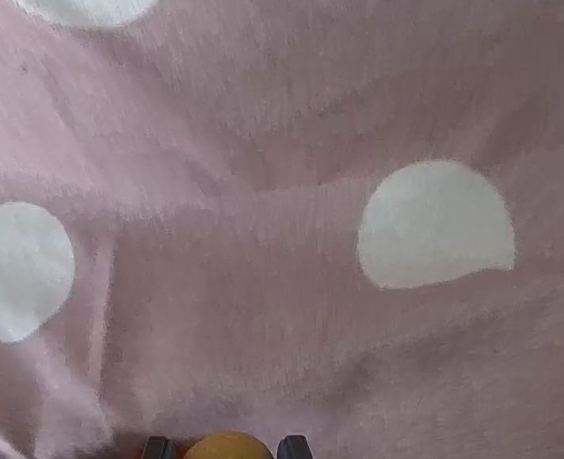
[request] Pick the farther one: the surface at x=100, y=252 or the surface at x=435, y=330.
1) the surface at x=100, y=252
2) the surface at x=435, y=330
[reply] 1
[request] Could you tell me how far apart the surface at x=151, y=185 and the surface at x=526, y=46 really are?
1) 8.8 centimetres
2) 4.7 centimetres
3) 16.4 centimetres
[reply] 3
[request] What's the depth of the surface at x=258, y=230 in this frame?
1) 21.3 centimetres
2) 91.0 centimetres
3) 188.3 centimetres
4) 44.0 centimetres
[reply] 1
[request] Measure the straight-line distance from the surface at x=100, y=252 to the surface at x=45, y=385.
1) 14.2 centimetres
2) 30.9 centimetres
3) 6.6 centimetres
4) 3.0 centimetres
[reply] 3
[request] How far is the surface at x=45, y=385 from where the picture was taken?
1) 88.2 centimetres
2) 18.9 centimetres
3) 40.8 centimetres
4) 8.7 centimetres
[reply] 2
[request] Which has more distance from the camera: the surface at x=279, y=389 or the surface at x=151, y=185?
1) the surface at x=279, y=389
2) the surface at x=151, y=185
[reply] 2
[request] How far away does the surface at x=526, y=46 sit from the point where this was shot?
1) 15.5 centimetres
2) 32.2 centimetres
[reply] 1
[request] Let me check the distance from the surface at x=258, y=230 to the surface at x=279, y=389.
1) 4.6 centimetres
2) 7.6 centimetres
3) 2.8 centimetres
4) 12.5 centimetres
[reply] 2
